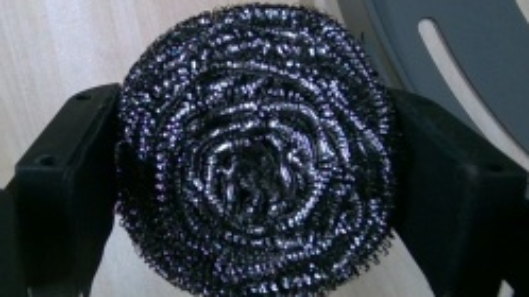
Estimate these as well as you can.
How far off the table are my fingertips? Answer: The drop is 8.7 cm.
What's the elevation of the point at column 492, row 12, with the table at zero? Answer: It's 0.0 cm up.
